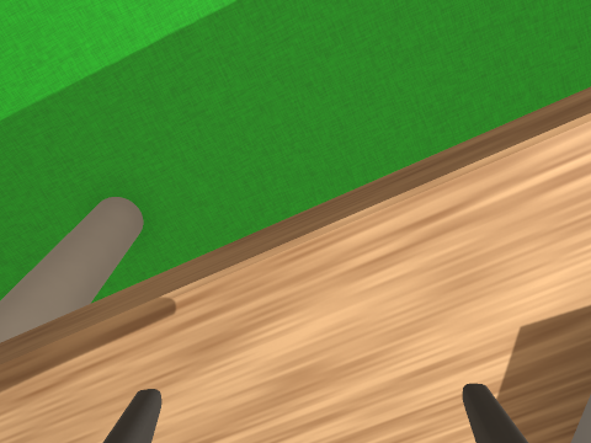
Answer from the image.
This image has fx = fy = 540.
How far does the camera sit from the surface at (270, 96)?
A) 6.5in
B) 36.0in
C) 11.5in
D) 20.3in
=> B) 36.0in
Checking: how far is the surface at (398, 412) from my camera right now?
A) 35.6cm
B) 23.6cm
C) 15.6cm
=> B) 23.6cm
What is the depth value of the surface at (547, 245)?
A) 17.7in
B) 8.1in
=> B) 8.1in
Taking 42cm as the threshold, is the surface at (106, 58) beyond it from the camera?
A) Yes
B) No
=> A) Yes
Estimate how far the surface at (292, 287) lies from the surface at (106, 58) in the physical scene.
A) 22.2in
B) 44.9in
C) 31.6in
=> C) 31.6in
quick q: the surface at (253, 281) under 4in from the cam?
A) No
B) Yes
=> A) No
